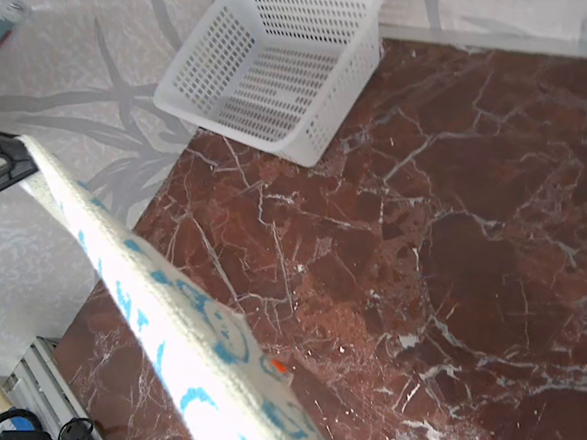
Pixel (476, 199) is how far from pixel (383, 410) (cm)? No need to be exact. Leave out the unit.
25
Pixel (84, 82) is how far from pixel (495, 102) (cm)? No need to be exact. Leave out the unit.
64
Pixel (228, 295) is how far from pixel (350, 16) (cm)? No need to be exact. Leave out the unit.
42
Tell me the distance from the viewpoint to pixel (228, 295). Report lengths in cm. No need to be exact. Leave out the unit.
62
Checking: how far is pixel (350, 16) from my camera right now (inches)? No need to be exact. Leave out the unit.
26
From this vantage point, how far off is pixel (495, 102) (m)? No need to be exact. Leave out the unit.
0.55
